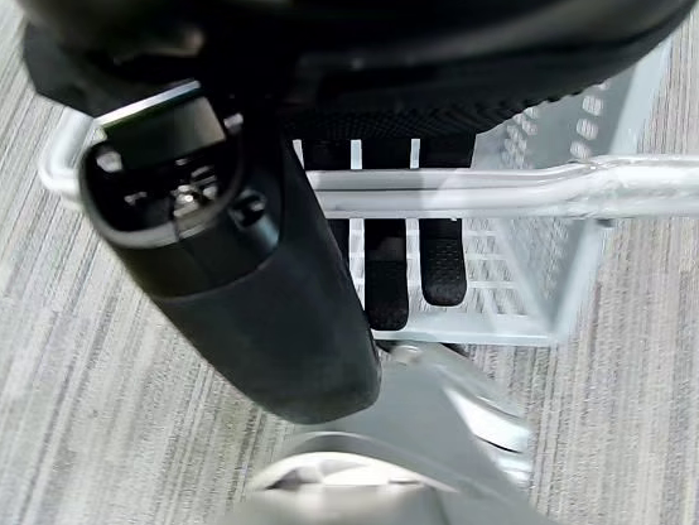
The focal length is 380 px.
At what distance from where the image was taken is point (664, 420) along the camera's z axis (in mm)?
548

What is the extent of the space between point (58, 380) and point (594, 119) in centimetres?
84.0

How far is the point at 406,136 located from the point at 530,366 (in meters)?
0.596

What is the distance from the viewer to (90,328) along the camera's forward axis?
68.6cm

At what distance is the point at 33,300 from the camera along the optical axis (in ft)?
2.341

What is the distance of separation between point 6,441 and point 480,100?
914 millimetres

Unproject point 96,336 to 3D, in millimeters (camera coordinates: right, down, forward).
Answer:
(-445, 130, 681)

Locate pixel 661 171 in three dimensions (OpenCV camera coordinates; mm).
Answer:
(97, -28, 116)

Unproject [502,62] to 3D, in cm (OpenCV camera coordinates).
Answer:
(2.1, -2.7, 5.2)

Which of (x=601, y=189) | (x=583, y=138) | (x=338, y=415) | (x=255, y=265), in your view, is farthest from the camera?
(x=583, y=138)

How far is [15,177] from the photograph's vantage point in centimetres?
78.8

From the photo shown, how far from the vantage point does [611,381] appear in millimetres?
567

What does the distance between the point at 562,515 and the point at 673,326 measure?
328 mm

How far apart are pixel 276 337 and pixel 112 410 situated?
73.1 cm

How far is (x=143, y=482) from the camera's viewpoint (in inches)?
24.17

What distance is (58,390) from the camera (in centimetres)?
66.7

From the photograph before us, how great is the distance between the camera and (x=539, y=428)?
56.2 cm

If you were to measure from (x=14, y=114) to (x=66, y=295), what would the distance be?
17.63 inches

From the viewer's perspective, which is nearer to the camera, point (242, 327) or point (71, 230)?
point (242, 327)

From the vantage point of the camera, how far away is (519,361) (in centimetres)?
58.7

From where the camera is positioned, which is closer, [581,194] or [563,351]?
[581,194]

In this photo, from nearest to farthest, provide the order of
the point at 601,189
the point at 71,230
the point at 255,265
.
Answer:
the point at 255,265, the point at 601,189, the point at 71,230

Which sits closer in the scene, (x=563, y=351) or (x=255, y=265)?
(x=255, y=265)
